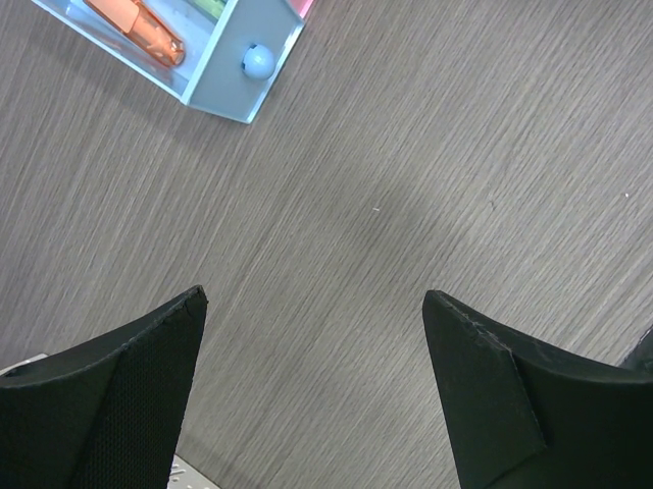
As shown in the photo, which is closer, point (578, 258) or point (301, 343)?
point (578, 258)

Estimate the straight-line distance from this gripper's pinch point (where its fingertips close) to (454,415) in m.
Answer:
0.06

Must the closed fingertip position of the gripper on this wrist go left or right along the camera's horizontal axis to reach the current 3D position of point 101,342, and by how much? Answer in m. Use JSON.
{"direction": "left", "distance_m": 0.049}

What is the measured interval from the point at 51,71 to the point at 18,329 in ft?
0.68

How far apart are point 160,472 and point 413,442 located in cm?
20.6

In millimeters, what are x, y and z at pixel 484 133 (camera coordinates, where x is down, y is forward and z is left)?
(-68, 240, -94)

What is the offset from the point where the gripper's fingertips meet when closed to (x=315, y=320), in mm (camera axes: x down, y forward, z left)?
(32, 125, 5)

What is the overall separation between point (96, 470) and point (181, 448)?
267 mm

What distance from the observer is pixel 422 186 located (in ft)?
0.82

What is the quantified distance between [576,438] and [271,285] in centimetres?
22.8

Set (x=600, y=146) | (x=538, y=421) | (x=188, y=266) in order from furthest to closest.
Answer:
(x=188, y=266)
(x=600, y=146)
(x=538, y=421)

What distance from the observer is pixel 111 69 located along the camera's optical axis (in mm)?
286

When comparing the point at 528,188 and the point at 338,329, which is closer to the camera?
the point at 528,188

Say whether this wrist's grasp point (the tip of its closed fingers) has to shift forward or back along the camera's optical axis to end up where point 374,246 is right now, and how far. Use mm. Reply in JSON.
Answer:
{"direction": "forward", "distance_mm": 112}

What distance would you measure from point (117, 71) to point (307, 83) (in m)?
0.14

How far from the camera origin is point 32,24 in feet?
0.97

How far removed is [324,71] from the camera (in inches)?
10.06

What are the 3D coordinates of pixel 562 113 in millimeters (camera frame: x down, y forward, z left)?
(-77, 230, -137)

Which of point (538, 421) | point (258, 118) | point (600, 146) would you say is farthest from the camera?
point (258, 118)

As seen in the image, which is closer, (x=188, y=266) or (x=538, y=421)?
(x=538, y=421)

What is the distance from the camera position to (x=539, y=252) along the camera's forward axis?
0.24 metres

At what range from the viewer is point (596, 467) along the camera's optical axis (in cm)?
6.3

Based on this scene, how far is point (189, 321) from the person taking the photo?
0.13m

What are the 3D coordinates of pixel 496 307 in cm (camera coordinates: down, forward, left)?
(3.8, 24.9, -10.6)

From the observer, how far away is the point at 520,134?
0.24 m

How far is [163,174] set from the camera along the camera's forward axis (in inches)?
11.28

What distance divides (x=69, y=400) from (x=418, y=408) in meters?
0.24
